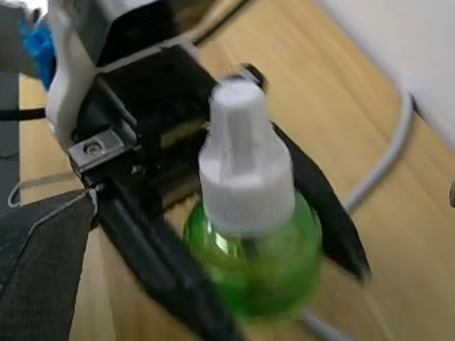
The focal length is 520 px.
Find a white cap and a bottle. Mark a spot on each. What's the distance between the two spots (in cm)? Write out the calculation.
White cap: pixel (244, 161), depth: about 14.4 cm
Bottle: pixel (252, 234), depth: about 15.4 cm
Gap across the image: about 2.2 cm
Depth gap = 15.4 - 14.4 = 1.0 cm
Distance = sqrt(gap across the image^2 + depth gap^2) = sqrt(2.2^2 + 1.0^2) = 2.4 cm
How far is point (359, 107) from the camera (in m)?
0.397
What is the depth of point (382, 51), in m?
0.453
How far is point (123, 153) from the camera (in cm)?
17.9
